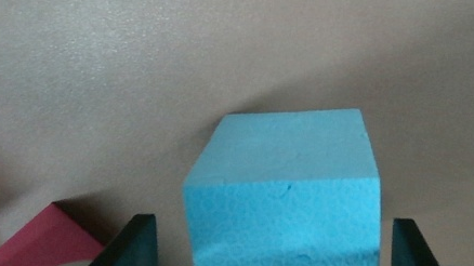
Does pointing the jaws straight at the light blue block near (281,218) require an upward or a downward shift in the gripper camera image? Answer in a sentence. In the gripper's camera frame, the direction toward the light blue block near (281,218) is up.
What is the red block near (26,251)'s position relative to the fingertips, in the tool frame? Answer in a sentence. In gripper coordinates, the offset from the fingertips to the red block near (26,251) is 0.104 meters left, 0.009 meters down and 0.009 meters forward.
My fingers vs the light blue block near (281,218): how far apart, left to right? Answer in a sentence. Seen from the wrist camera, the light blue block near (281,218) is offset from the fingertips by 0.005 meters right.
